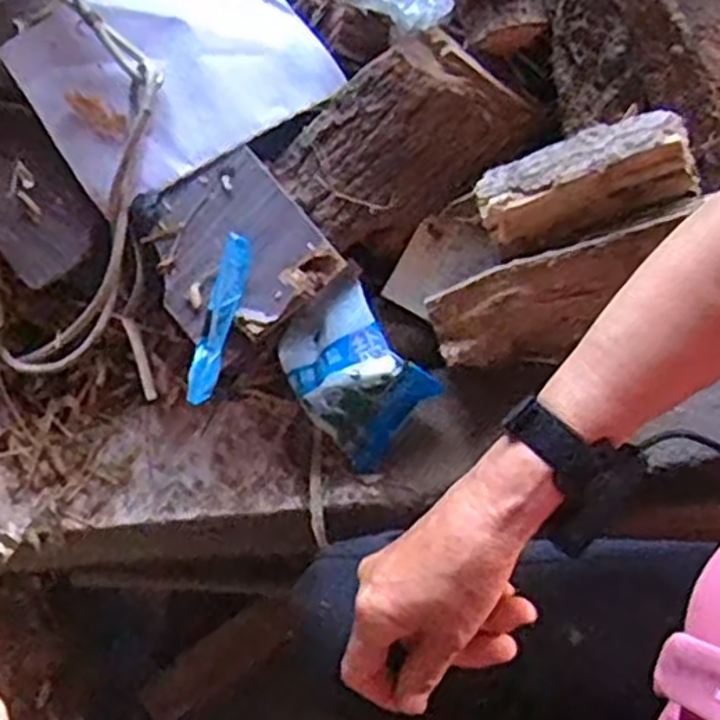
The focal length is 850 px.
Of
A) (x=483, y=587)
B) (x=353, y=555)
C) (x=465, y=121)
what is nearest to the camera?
(x=483, y=587)

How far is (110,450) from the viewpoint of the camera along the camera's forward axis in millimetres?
679

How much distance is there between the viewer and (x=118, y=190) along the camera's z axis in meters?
0.59

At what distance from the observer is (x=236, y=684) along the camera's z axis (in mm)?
890

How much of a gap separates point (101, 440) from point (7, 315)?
119 mm

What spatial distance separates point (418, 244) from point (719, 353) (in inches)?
11.70

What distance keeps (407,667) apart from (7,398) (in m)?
0.38

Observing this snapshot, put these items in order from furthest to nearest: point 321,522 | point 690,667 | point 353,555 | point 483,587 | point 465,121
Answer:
point 321,522 → point 465,121 → point 353,555 → point 483,587 → point 690,667

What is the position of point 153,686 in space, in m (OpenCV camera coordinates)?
(-0.205, 0.323, 0.881)

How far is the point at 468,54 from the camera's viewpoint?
1.908ft

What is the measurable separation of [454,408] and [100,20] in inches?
14.66

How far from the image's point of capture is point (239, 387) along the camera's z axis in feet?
2.27

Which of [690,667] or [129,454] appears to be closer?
[690,667]

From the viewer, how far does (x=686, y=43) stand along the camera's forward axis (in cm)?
54.0

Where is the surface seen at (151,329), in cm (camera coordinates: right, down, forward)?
(-15.7, -2.4, 65.2)

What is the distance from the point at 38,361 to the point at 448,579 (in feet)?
1.22

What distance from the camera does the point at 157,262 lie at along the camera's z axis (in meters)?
0.60

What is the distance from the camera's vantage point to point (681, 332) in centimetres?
40.4

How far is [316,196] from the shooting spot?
0.61 m

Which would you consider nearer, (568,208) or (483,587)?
(483,587)

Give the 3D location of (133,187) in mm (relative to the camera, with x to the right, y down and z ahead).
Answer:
(-157, -120, 593)

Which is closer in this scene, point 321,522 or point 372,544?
point 372,544

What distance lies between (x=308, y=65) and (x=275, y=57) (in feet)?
0.08
